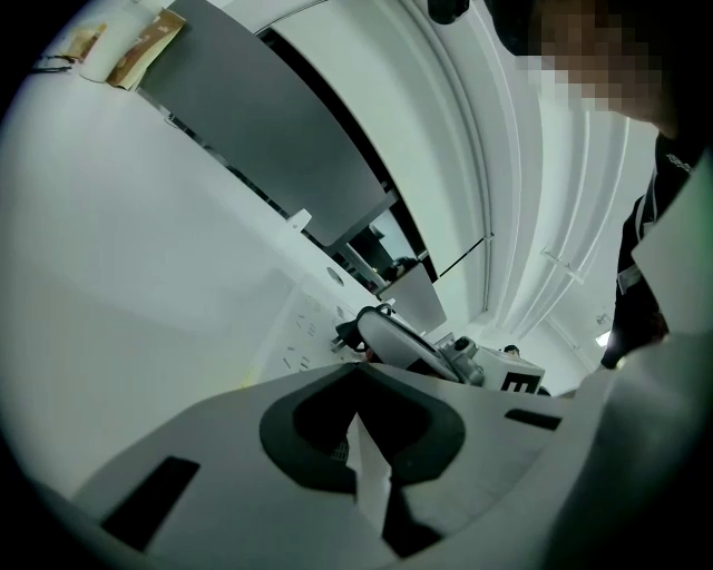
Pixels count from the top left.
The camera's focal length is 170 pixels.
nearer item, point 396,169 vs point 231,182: Point 231,182.
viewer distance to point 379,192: 44 cm.
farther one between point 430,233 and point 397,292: Point 430,233.
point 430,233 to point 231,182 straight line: 103 cm.
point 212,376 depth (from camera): 8 cm.
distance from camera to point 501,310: 207 cm.
